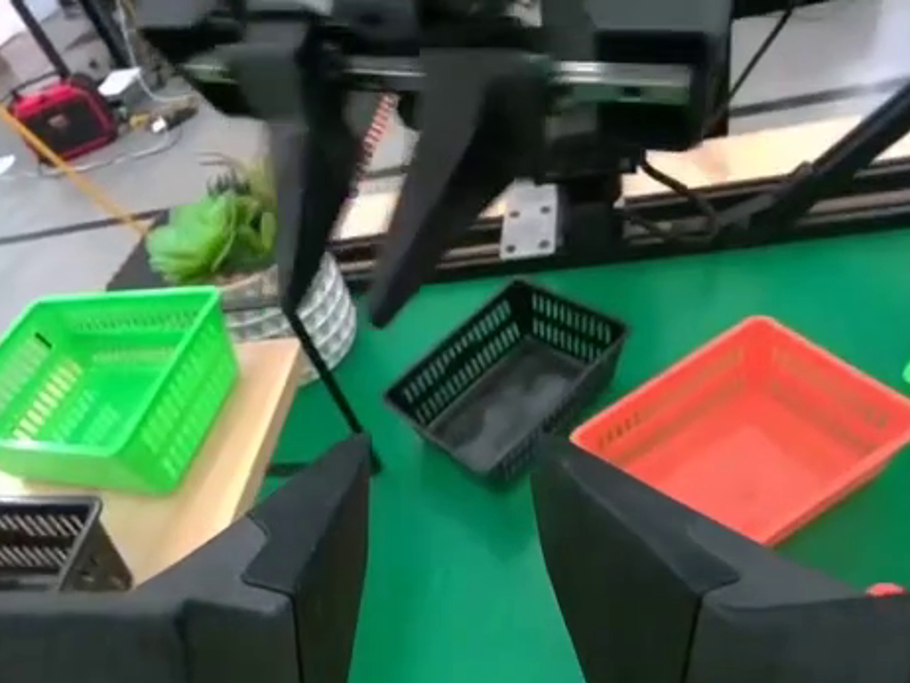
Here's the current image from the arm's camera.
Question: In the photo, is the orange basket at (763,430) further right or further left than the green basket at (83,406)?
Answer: right

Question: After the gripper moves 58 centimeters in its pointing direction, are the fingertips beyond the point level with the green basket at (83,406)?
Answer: yes

